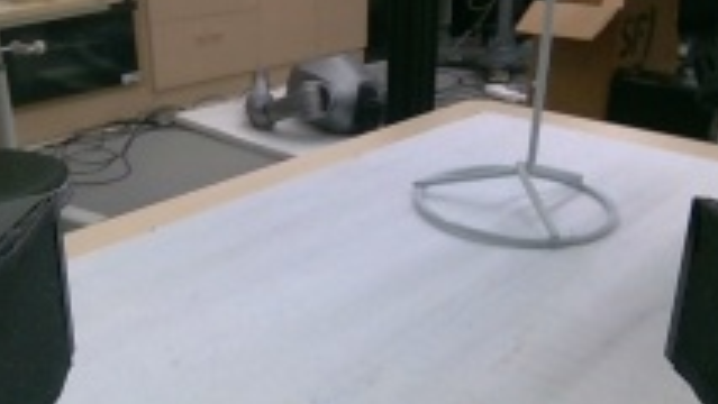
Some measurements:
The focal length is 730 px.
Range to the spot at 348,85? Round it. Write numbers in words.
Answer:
one hundred one inches
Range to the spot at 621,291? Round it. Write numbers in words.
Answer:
sixteen inches
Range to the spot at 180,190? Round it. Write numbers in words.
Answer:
eighty-nine inches
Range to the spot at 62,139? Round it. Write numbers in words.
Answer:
one hundred seven inches
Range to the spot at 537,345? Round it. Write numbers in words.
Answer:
fourteen inches
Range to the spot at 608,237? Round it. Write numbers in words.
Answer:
nineteen inches
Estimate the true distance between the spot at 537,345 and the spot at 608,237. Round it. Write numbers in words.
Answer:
six inches
